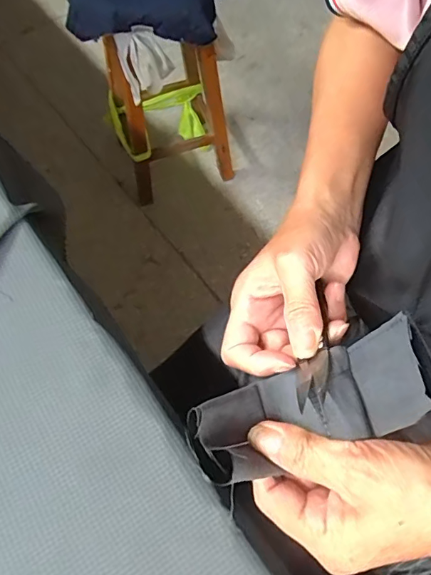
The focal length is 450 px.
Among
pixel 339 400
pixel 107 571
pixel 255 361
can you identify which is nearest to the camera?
pixel 339 400

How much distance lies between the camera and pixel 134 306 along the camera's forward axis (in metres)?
1.245

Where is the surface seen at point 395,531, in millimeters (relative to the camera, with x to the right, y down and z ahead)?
(76, 101, 193)

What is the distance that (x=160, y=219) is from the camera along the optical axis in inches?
54.50

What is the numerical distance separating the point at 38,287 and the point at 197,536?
0.730ft

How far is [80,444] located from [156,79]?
0.864 metres

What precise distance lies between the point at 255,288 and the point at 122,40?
804 mm

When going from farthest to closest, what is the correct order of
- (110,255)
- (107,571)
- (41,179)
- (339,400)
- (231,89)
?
(231,89) → (110,255) → (41,179) → (107,571) → (339,400)

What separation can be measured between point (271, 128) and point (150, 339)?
0.818 m

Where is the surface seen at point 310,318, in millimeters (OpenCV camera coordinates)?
(52, 15, 242)

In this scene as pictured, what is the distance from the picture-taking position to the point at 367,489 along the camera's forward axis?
0.196m

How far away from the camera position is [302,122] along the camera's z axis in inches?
58.47

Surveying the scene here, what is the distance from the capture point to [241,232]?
1.337 m

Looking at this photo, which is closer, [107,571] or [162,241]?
[107,571]

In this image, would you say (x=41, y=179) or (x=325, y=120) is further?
(x=41, y=179)

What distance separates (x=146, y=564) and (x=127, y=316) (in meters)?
0.947

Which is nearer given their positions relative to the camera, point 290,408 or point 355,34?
point 290,408

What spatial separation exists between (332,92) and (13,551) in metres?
0.376

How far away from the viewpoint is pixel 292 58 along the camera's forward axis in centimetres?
158.5

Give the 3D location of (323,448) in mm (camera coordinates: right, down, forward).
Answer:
(51, 73, 213)

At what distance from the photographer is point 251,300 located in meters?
0.266

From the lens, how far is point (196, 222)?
1370 mm

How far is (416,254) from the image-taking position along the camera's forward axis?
0.771 feet
